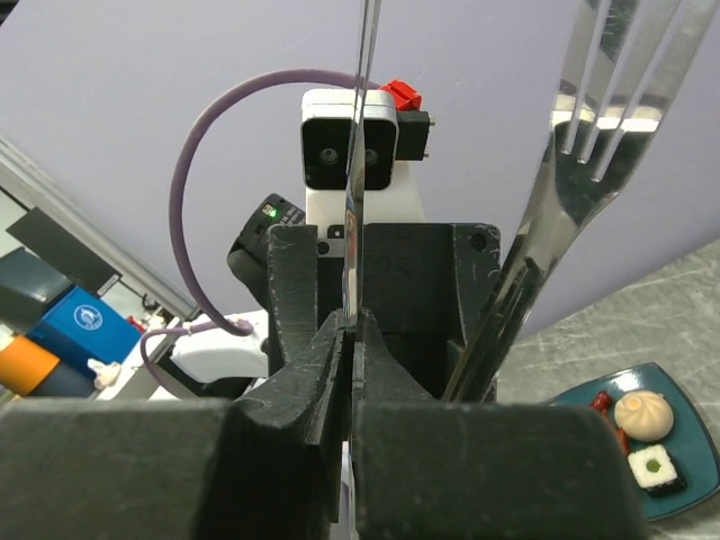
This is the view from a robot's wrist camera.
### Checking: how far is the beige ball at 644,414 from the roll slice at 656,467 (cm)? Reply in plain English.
Straight-line distance, the beige ball at 644,414 to the roll slice at 656,467: 5.7 centimetres.

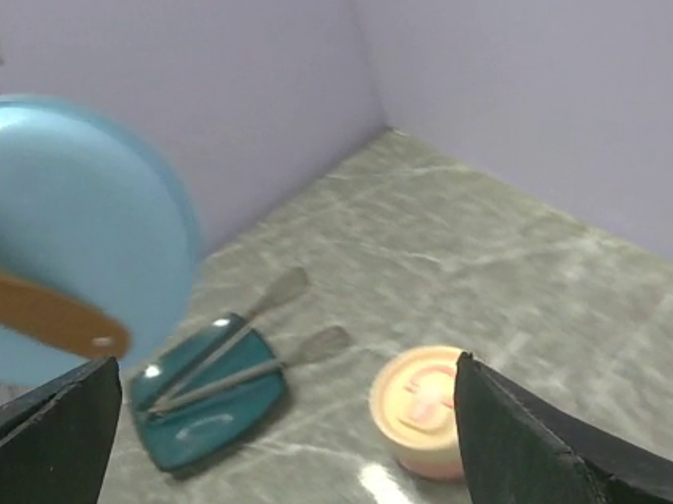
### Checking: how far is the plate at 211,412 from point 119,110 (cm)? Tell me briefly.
Straight-line distance, the plate at 211,412 to point 119,110: 42.6 centimetres.

